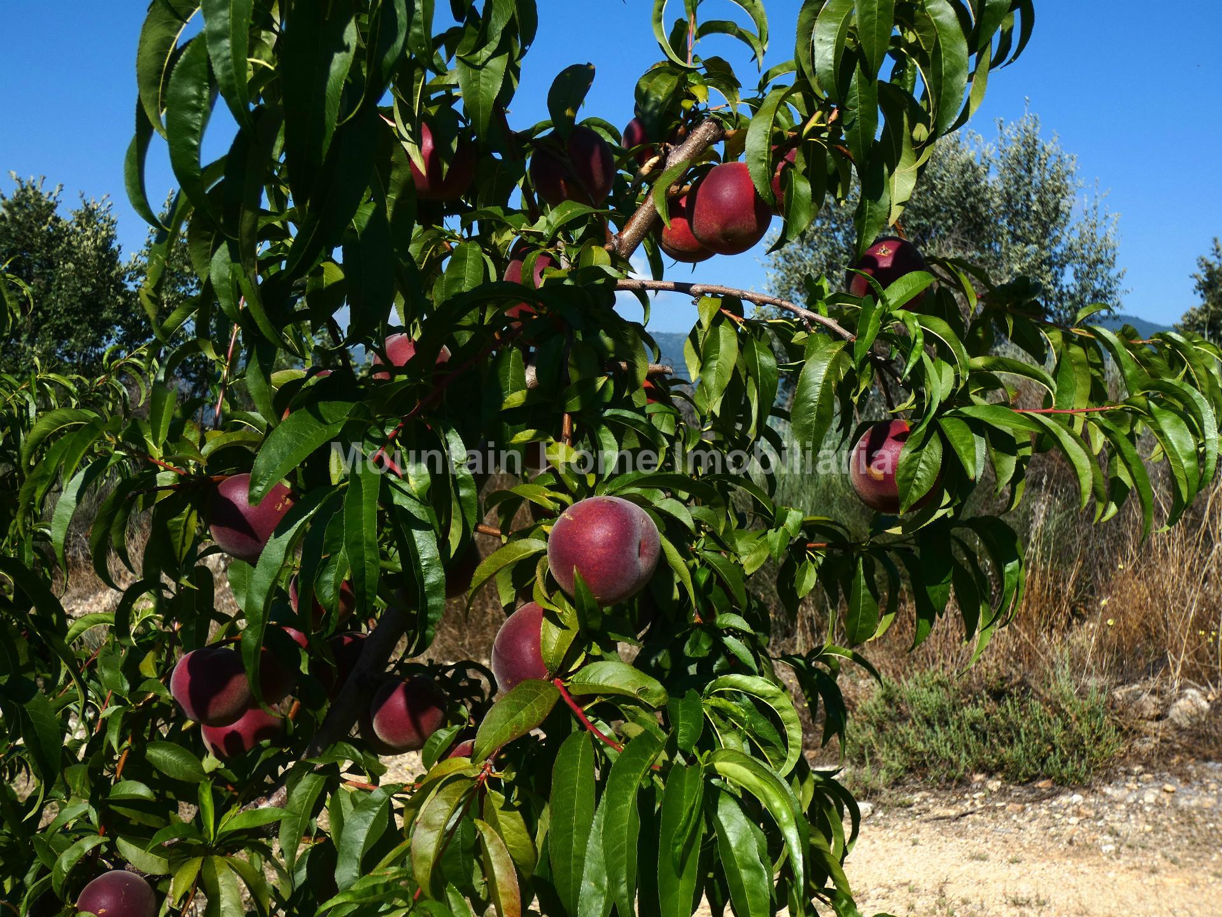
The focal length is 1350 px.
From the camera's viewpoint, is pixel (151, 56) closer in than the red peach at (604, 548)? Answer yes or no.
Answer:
Yes.
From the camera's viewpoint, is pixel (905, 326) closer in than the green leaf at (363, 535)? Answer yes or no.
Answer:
No.
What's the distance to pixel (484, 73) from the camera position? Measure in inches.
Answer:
38.4 in.
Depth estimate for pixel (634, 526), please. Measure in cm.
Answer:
97.9 cm.
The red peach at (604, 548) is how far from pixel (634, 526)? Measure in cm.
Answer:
3.2 cm.
